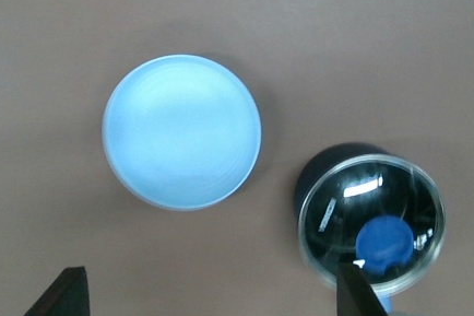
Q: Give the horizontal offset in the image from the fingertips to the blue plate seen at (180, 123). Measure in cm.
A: 6.4 left
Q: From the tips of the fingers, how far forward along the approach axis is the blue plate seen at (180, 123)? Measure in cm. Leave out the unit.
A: 39.3
